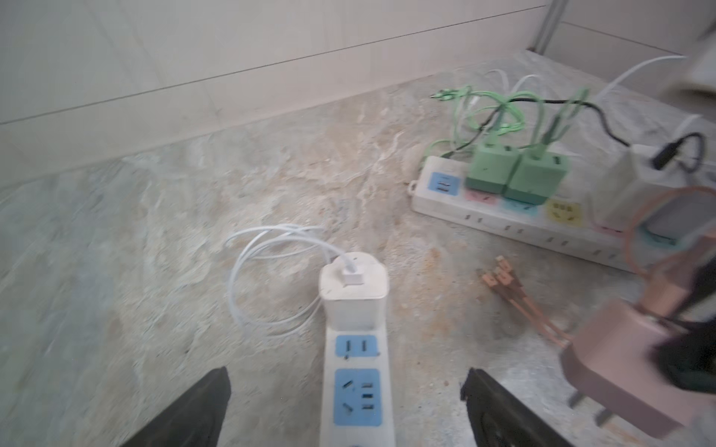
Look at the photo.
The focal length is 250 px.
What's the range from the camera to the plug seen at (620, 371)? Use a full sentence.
The depth of the plug seen at (620, 371) is 11.8 centimeters.
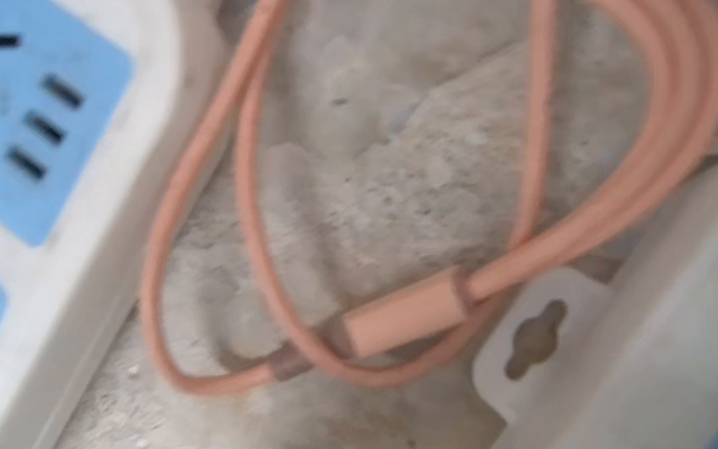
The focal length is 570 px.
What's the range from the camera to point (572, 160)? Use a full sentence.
The depth of point (572, 160) is 11.0 centimeters.
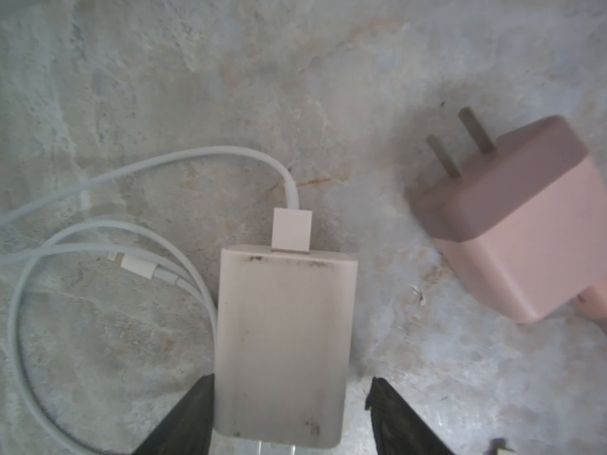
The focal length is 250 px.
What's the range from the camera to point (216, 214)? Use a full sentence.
The depth of point (216, 214) is 10.6 centimeters.
